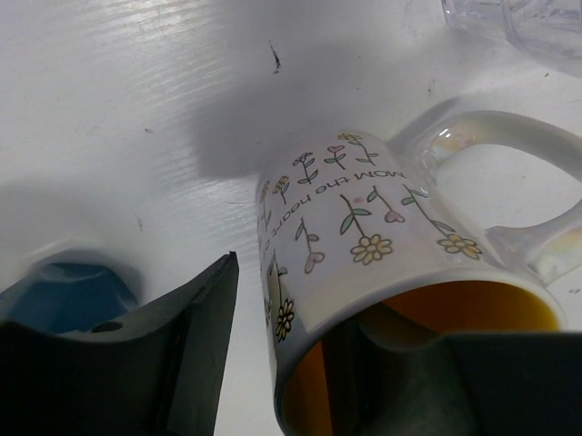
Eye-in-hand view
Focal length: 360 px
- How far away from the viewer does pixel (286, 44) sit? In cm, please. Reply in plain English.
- Relative to the camera, pixel (286, 44) sits at a depth of 16.0 centimetres.
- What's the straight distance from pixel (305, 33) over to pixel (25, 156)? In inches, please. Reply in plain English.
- The Euclidean distance from pixel (305, 33) to pixel (25, 156) measures 5.7 inches.
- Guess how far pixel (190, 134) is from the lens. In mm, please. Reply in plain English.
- The distance between the lens and pixel (190, 134) is 175 millimetres.
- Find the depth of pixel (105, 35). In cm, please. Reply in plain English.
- Pixel (105, 35) sits 14.9 centimetres from the camera.
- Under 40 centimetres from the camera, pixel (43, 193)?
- Yes
